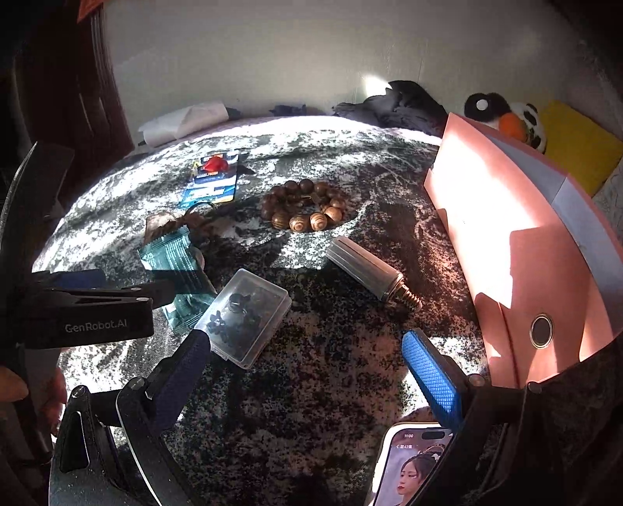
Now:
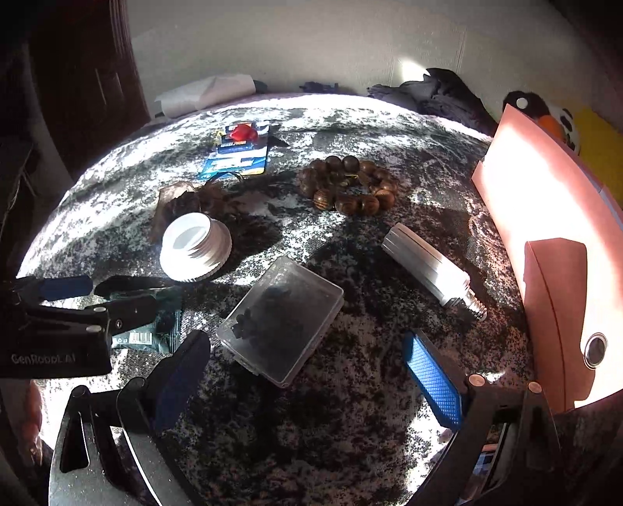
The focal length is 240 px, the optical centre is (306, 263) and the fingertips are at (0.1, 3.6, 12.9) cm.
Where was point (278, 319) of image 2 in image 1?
[241, 317]
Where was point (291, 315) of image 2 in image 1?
[251, 313]
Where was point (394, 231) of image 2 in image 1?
[335, 242]
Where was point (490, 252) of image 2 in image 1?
[434, 251]
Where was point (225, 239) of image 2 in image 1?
[200, 258]
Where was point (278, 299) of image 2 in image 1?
[241, 302]
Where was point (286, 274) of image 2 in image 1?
[246, 282]
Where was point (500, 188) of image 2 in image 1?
[447, 192]
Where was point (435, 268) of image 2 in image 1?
[371, 271]
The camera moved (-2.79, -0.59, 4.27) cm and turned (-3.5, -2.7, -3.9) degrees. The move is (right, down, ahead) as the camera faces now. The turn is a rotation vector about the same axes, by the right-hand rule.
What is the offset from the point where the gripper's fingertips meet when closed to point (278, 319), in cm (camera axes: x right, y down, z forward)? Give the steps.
In image 1: (241, 317)
Lens distortion: too large to triangulate
Estimated depth ≈ 12.9 cm
Right of the camera = (x - centre x) × depth / focal length = (278 - 306) × 12.9 / 240 = -1.5 cm
Down from the camera = (y - centre y) × depth / focal length = (319 - 263) × 12.9 / 240 = 3.0 cm
From the fingertips = (right, down, depth) - fingertips = (-1.5, 3.0, 12.9) - (0.1, 3.6, 12.9) = (-1.6, -0.6, 0.0) cm
If I closed now, would that point be between the fingertips? yes
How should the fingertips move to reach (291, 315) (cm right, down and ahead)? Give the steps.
In image 1: (251, 313)
Lens distortion: too large to triangulate
Estimated depth ≈ 13.0 cm
Right of the camera = (x - centre x) × depth / focal length = (291 - 306) × 13.0 / 240 = -0.8 cm
Down from the camera = (y - centre y) × depth / focal length = (315 - 263) × 13.0 / 240 = 2.8 cm
From the fingertips = (right, down, depth) - fingertips = (-0.8, 2.8, 13.0) - (0.1, 3.6, 12.9) = (-0.9, -0.8, 0.1) cm
If I closed now, would that point be between the fingertips? yes
